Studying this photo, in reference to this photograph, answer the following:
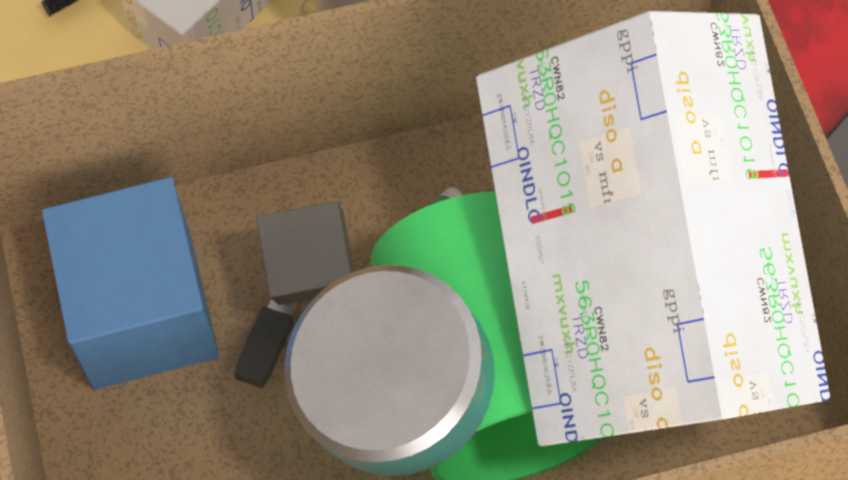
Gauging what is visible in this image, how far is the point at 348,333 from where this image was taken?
80.1cm

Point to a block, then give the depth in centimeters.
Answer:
[129, 283], 88.5 centimeters

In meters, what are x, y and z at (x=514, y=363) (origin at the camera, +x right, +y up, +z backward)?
(0.039, -0.053, -0.819)

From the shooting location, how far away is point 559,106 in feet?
2.552

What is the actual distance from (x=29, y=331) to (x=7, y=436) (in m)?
0.151

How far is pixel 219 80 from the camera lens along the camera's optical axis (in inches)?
35.54

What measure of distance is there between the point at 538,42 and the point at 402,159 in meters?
0.095

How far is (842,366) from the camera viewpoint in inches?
34.95

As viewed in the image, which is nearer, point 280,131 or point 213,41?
point 213,41

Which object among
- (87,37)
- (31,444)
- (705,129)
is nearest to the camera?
(705,129)

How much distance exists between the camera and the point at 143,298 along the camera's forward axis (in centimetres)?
88.1

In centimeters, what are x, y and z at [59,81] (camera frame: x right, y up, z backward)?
(-16.5, 7.2, -86.9)

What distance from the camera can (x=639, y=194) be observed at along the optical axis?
0.748 meters

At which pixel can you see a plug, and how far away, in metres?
(265, 344), 0.925 metres

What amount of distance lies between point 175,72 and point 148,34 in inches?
4.96

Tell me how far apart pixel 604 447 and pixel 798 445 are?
143 millimetres

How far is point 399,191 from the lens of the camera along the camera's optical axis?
97.3cm

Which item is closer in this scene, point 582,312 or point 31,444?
point 582,312

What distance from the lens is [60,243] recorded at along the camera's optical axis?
89.6 cm
